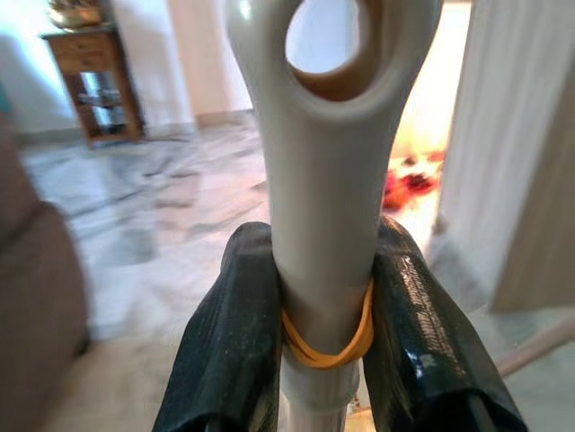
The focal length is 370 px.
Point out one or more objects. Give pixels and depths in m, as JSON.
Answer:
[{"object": "dustpan", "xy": [323, 199], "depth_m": 0.060}]

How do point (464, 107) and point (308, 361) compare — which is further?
point (464, 107)

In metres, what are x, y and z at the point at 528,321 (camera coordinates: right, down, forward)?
(0.643, 0.288, 0.989)

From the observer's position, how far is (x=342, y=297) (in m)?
0.071

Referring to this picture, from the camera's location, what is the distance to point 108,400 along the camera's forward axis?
88.2cm

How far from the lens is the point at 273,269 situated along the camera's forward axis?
0.230 ft

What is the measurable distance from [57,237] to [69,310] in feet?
0.581

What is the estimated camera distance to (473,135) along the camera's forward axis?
1.031 meters

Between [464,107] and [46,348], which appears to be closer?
[46,348]

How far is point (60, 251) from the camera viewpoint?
2.834 ft

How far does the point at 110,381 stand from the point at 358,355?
105.4 centimetres

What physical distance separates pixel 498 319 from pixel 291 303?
1.123 meters

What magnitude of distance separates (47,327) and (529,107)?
1.181 meters

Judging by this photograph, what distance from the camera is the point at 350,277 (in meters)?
0.069

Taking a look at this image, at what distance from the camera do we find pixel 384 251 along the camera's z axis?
73 mm

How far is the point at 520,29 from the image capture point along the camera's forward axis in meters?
0.812

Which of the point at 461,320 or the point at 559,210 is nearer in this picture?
the point at 461,320

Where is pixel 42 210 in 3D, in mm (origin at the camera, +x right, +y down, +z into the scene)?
(-580, -12, 852)
